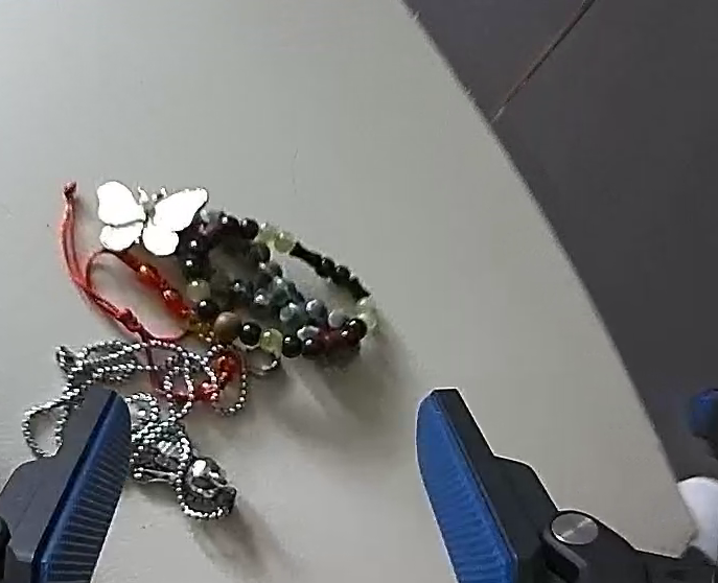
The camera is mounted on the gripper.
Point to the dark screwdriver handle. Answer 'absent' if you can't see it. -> absent
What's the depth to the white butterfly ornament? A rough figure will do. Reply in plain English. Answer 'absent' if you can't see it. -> About 0.21 m from the camera.
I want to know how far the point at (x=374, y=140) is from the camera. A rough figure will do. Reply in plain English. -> I'd say 0.27 m.
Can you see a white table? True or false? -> True
